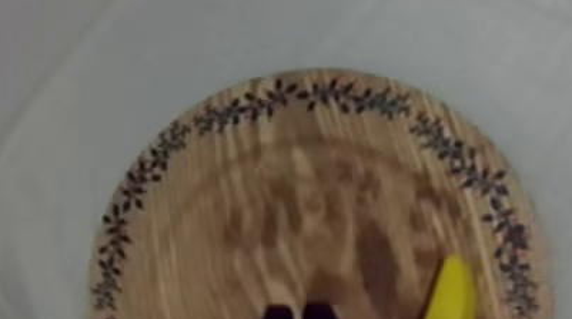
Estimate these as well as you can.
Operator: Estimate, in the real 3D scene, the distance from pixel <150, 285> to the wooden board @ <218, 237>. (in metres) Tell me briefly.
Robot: The estimated distance from the wooden board @ <218, 237> to pixel <150, 285> is 0.063 metres.
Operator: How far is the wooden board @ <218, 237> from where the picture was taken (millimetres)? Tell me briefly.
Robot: Seen from the camera, the wooden board @ <218, 237> lies at a depth of 380 millimetres.
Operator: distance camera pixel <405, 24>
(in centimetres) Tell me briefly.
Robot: Measured from the camera, pixel <405, 24> is 40.2 centimetres away.
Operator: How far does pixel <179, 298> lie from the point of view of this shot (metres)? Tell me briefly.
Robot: Pixel <179, 298> appears at a camera distance of 0.377 metres.
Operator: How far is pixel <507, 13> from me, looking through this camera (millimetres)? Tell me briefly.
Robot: Measured from the camera, pixel <507, 13> is 380 millimetres away.
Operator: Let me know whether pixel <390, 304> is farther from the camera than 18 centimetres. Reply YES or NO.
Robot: YES
